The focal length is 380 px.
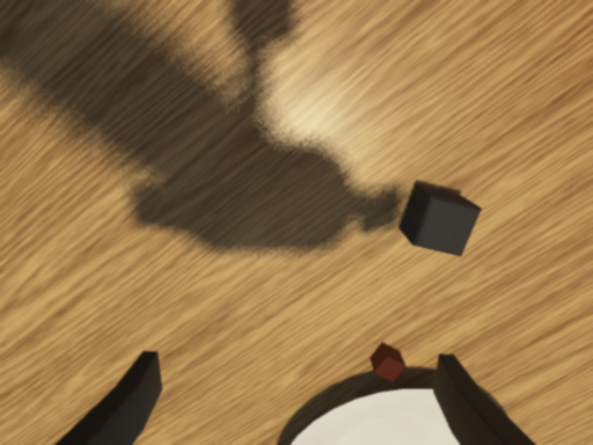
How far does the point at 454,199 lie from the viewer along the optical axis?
232 millimetres

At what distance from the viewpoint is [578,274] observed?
0.920ft

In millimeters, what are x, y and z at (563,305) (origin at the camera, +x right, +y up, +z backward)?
(200, -62, -289)

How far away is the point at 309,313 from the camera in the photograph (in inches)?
11.26

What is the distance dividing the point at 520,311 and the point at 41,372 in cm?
37.0

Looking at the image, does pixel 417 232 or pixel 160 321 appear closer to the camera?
pixel 417 232

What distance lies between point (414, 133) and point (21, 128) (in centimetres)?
24.5

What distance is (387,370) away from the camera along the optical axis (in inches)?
11.18

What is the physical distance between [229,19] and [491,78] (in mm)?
160

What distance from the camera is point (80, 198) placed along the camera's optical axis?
253 mm

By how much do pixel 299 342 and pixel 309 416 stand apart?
74 mm

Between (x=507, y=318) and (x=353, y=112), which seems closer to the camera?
(x=353, y=112)

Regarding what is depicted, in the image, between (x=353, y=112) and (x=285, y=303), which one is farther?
(x=285, y=303)

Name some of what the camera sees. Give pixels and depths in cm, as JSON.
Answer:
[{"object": "cube", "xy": [439, 220], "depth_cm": 22.9}]

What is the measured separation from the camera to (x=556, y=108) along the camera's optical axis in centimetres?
24.1

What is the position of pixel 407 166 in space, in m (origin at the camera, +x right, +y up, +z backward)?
(0.072, 0.037, -0.251)

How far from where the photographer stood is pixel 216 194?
254 mm

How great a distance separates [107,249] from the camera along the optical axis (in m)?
0.266
